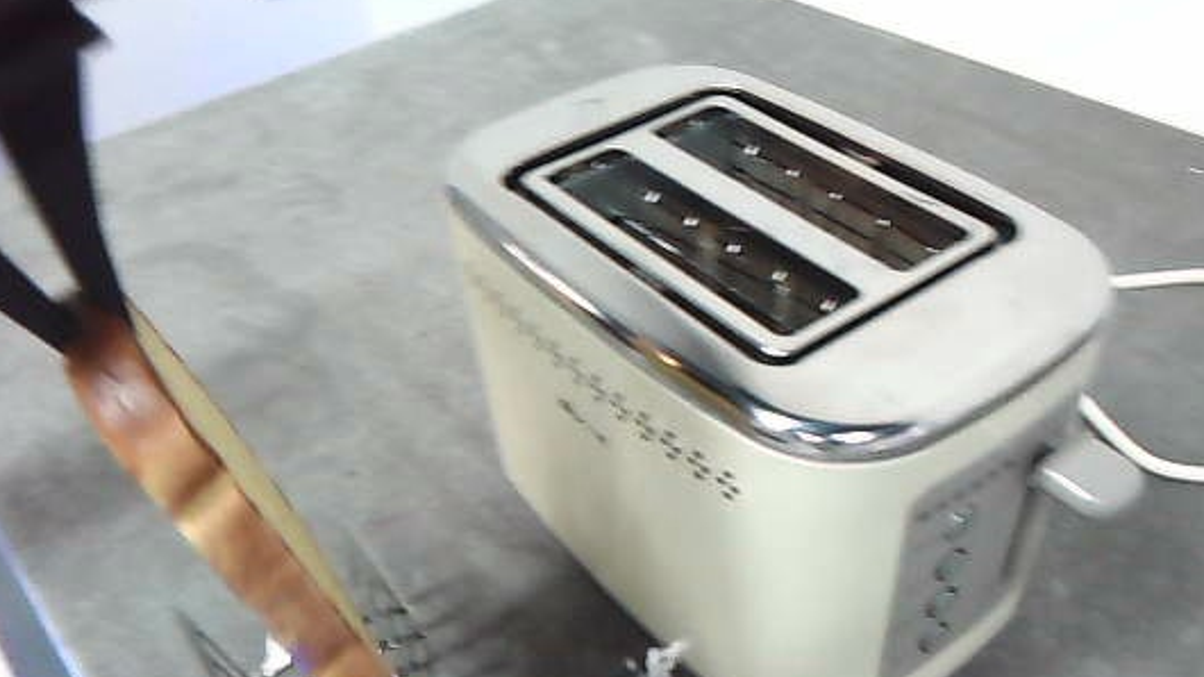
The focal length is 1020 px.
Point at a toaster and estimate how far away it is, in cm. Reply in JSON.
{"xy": [789, 355], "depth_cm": 31.2}
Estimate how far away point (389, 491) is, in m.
0.53
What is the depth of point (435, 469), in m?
0.54
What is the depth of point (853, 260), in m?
0.34
